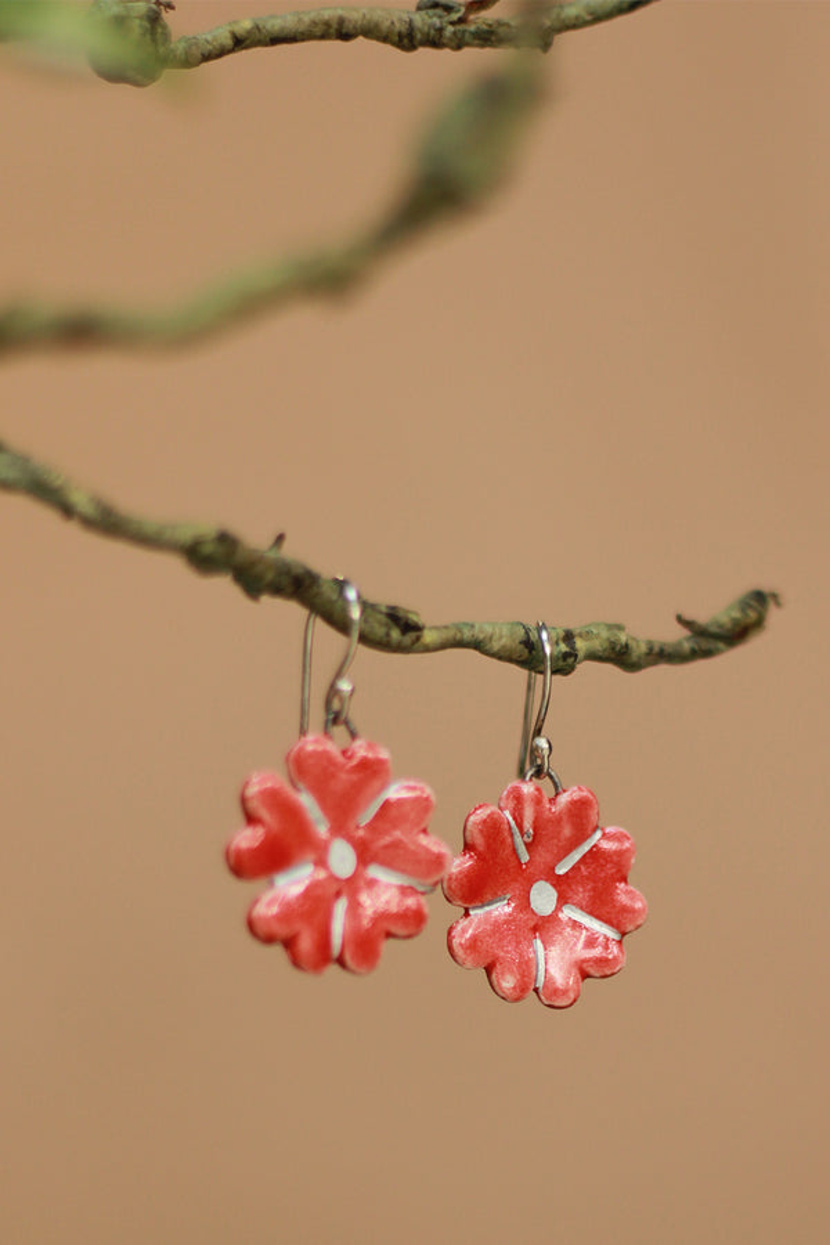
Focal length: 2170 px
front-most of the flower petal at <298, 919>, the silver ear wire at <536, 738>	flower petal
Euclidean the red ceramic flower earring at <336, 837>–the spot at pixel <316, 910> (mm)	8
depth at the spot at pixel <408, 827> (mm)	207
depth reading for the red ceramic flower earring at <336, 837> (mm)	205
the spot at pixel <519, 639> camera depth (mm)	205
depth to the spot at pixel <316, 910> (mm)	200
the spot at pixel <526, 28> depth (mm)	195
line length the silver ear wire at <536, 738> to the flower petal at <298, 919> (mm)	44
